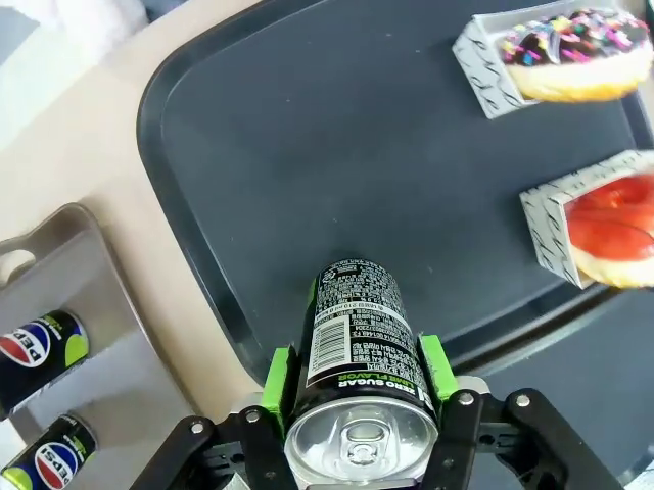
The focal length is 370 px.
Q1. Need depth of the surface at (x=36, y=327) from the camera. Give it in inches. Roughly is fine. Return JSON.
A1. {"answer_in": 9}

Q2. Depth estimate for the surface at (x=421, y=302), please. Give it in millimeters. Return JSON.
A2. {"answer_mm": 241}

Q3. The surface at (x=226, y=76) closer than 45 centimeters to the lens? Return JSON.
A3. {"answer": true}

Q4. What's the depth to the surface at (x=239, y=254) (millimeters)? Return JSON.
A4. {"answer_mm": 230}

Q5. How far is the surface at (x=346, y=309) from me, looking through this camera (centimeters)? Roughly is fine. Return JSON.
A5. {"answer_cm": 14}

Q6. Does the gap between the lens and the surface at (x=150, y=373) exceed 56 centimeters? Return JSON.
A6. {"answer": false}

